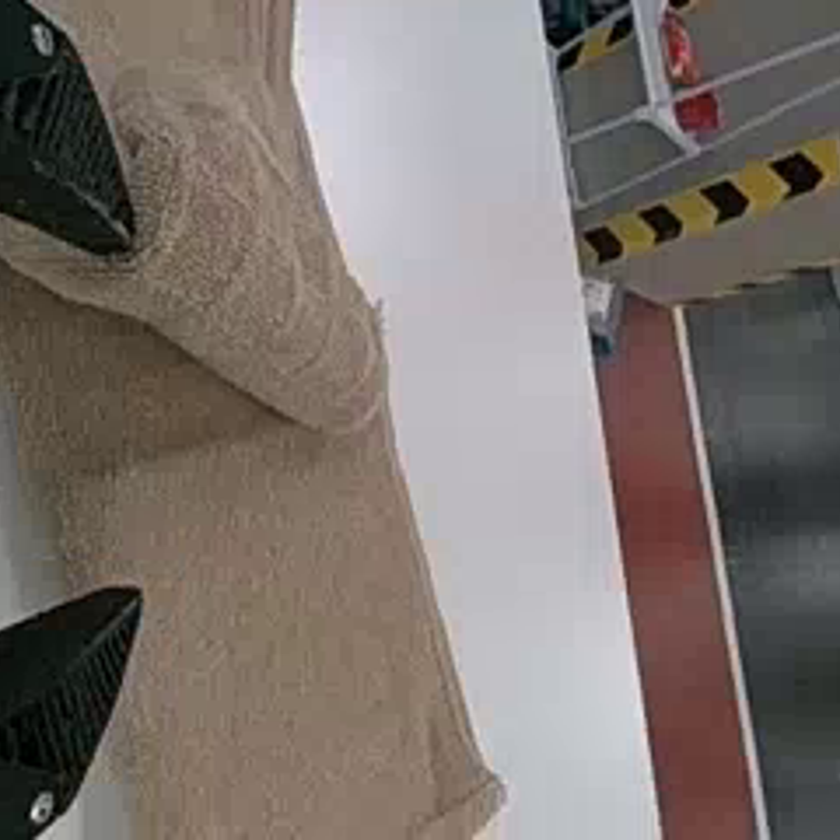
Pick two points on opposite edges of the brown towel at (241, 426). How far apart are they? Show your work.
Real size ≈ 14.5 cm
Edge pixels: (32, 484), (383, 387)
Apparent size = sqrt((383 - 32)^2 + (484 - 387)^2) = 364 px
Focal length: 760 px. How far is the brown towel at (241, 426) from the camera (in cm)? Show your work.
Depth = focal length * real size / apparent size = 760 * 14.5 / 364 = 30.3 cm
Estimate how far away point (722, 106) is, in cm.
208.3
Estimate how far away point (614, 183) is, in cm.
230.1
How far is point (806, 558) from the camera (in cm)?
378.4
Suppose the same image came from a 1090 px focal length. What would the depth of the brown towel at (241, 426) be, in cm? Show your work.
Depth = focal length * real size / apparent size = 1090 * 14.5 / 364 = 43.4 cm
